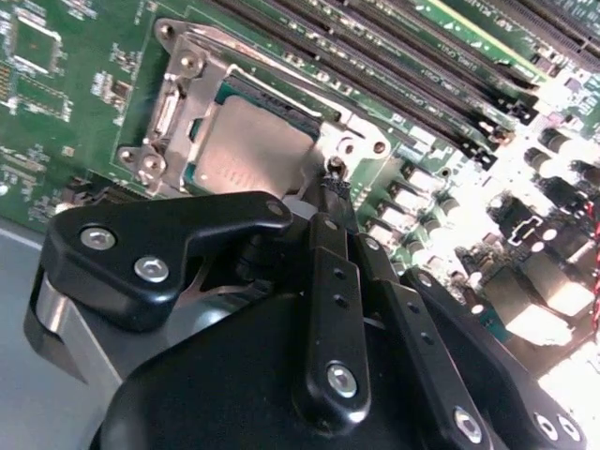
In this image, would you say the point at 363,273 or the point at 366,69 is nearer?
the point at 363,273

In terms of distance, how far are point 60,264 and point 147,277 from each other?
0.63 inches

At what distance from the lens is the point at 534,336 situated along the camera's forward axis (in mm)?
169

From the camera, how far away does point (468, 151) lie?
15.0 centimetres

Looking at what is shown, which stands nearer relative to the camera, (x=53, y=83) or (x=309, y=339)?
(x=309, y=339)

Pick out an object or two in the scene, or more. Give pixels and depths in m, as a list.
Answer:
- thin metal locking lever (335, 168): 0.158 m
- cpu cover (183, 90): 0.145 m

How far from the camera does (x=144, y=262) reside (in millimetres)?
74

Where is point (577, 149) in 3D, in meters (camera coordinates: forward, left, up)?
(0.153, -0.116, 0.031)

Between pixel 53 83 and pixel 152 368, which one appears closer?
pixel 152 368

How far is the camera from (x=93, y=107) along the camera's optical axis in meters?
0.154

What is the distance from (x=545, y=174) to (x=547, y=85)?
0.132ft

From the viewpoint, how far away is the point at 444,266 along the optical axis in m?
0.187

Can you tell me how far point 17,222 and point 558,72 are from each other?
25.1 centimetres

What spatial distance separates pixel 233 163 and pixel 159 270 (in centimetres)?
8.7

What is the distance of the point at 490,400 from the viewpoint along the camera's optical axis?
0.287ft

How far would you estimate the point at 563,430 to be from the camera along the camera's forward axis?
8.0 cm

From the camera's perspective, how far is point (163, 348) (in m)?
0.071

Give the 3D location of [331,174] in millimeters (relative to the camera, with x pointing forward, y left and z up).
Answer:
(156, -14, 20)
